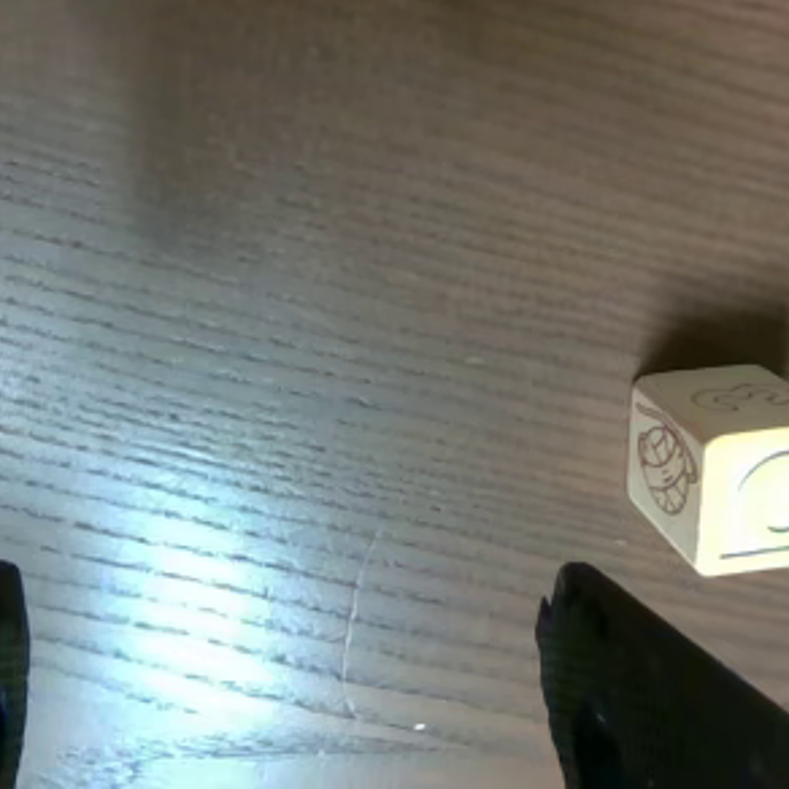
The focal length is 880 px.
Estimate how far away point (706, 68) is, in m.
0.17
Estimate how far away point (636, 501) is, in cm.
19.1
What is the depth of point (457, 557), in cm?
19.8
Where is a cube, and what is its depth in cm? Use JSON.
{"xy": [739, 441], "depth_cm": 16.0}
